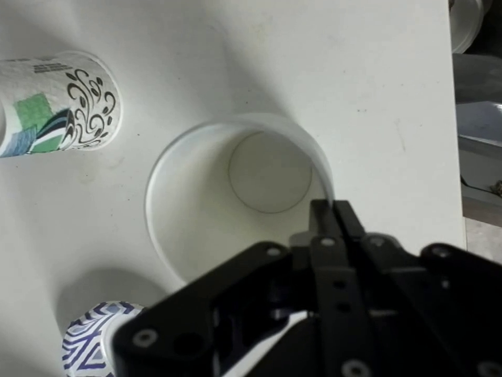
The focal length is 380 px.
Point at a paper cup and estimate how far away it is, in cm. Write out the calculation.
Pixel: (20, 106)
Opposite edges: (20, 59), (28, 153)
Apparent size = sqrt((28 - 20)**2 + (153 - 59)**2) = 94 px
Actual size ~ 6.7 cm
Depth = focal length * actual size / apparent size = 380 * 6.7 / 94 = 27.1 cm
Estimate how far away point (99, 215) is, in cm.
38.3
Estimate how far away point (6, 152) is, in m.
0.256
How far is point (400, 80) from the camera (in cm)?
29.7
